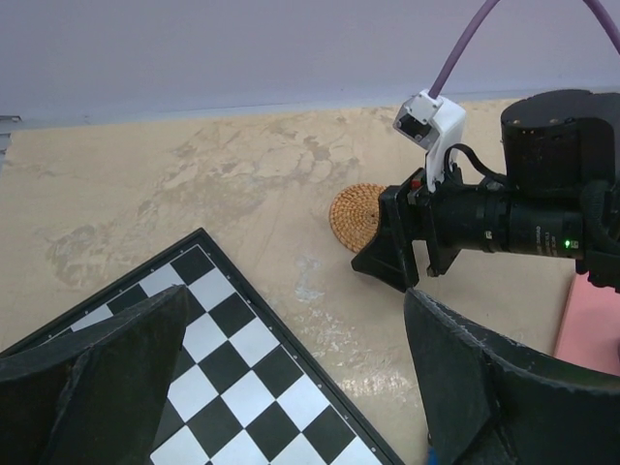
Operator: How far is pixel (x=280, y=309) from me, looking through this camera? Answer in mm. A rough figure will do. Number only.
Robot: 406
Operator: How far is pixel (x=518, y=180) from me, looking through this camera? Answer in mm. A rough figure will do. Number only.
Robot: 267
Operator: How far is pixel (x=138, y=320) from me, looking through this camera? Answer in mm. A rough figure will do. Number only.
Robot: 105
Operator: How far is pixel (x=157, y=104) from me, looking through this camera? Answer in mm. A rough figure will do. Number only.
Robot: 542
